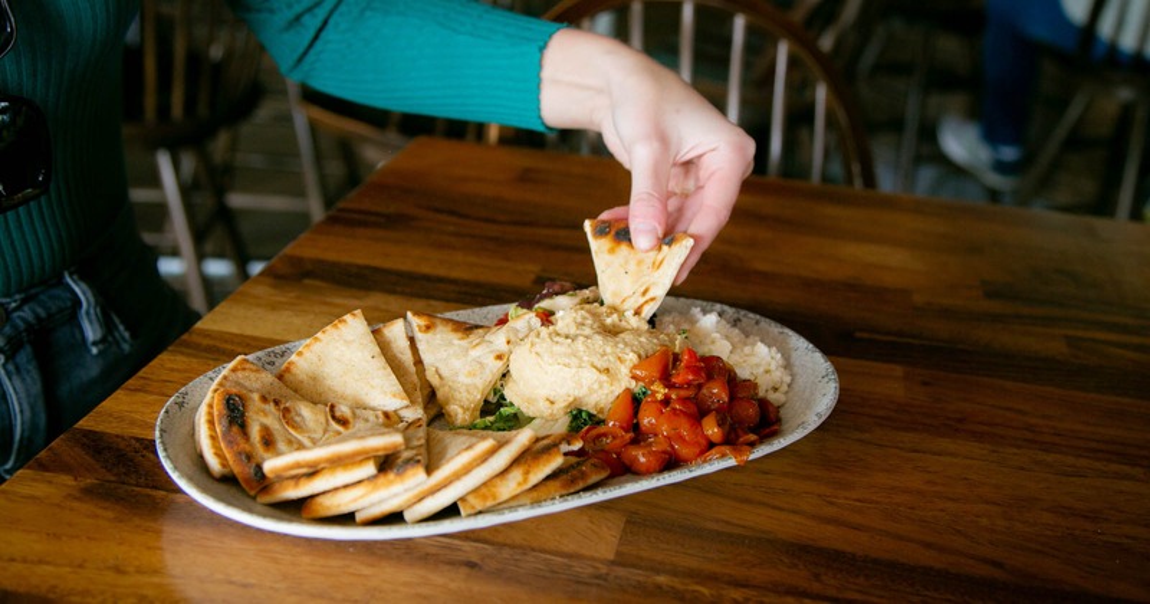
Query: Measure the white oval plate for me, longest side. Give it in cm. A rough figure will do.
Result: 37
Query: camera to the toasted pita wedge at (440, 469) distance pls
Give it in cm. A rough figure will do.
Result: 85
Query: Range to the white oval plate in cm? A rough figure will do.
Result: 85
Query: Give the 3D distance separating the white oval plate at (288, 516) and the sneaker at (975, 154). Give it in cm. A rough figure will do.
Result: 158
